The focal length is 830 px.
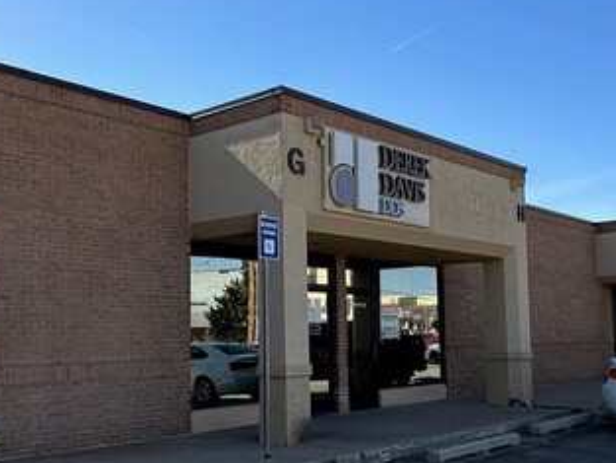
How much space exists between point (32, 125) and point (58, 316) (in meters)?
2.45

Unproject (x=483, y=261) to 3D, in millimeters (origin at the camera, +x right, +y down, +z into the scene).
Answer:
(3364, 611, 16448)

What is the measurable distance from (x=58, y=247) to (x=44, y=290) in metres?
0.60

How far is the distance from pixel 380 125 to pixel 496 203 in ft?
12.3

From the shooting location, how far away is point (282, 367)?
35.3ft

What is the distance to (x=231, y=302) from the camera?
13.7 meters

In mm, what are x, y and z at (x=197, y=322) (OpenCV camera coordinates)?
(-1751, 1426, 12688)

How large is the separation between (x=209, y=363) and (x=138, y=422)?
205 centimetres

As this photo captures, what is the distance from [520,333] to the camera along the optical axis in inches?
634

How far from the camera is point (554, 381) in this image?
71.6 ft

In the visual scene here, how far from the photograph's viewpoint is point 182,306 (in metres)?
11.9

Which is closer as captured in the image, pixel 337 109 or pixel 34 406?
pixel 34 406

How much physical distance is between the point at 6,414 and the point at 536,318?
48.8 ft

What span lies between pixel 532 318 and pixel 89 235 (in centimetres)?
1355

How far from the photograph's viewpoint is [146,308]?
1141 centimetres

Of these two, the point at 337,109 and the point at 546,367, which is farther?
the point at 546,367

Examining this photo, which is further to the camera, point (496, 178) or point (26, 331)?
point (496, 178)

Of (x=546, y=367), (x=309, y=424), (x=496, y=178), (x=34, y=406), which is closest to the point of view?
(x=34, y=406)

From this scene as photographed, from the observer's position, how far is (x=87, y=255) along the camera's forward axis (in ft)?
35.2

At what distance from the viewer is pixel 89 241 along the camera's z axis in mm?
10774

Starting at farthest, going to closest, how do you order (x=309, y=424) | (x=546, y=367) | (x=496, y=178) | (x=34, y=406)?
(x=546, y=367) → (x=496, y=178) → (x=309, y=424) → (x=34, y=406)

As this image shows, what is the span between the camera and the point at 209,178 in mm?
12063

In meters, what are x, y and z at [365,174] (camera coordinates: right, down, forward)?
(0.81, -0.83, 12.51)
